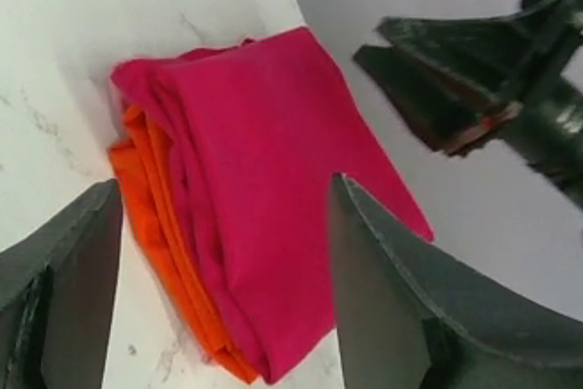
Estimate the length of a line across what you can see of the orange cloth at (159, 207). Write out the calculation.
Physical span ≈ 17.5 cm
Opposite edges: (125, 114), (217, 363)
Span in pixels = √((217 - 125)² + (363 - 114)²) = 265 px
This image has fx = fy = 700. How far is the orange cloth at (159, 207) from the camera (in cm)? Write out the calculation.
Depth = focal length × physical span / span in pixels = 700 × 17.5 / 265 = 46.2 cm
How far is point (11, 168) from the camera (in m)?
0.42
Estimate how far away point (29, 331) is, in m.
0.08
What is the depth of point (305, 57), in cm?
59.9
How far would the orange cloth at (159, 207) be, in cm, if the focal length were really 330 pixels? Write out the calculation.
Depth = focal length × physical span / span in pixels = 330 × 17.5 / 265 = 21.8 cm
